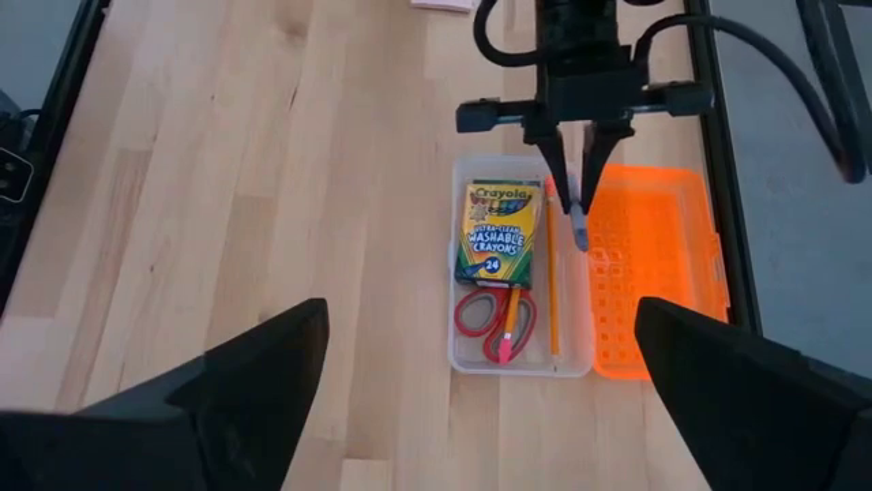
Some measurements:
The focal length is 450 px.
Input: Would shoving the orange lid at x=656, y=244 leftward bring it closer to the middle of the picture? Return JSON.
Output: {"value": "yes"}
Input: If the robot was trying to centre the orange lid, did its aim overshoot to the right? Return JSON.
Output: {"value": "no"}
